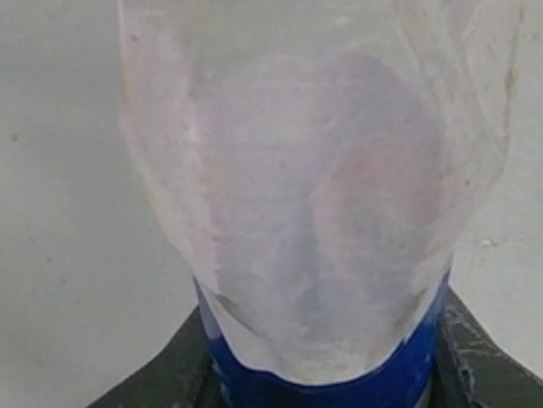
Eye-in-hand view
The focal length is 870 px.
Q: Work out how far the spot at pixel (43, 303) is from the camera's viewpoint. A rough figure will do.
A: Estimated at 17in.
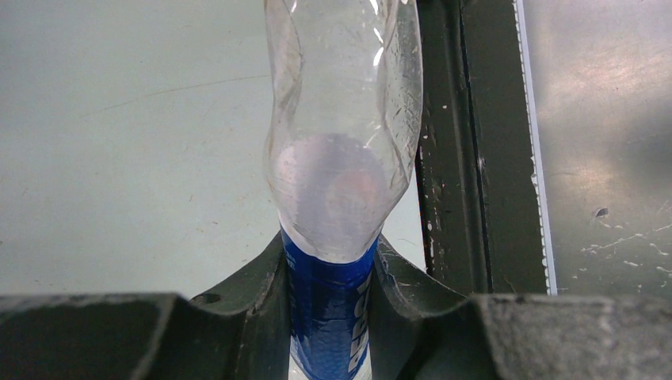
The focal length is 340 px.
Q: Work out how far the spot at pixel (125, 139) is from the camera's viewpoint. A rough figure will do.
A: Estimated at 14in.
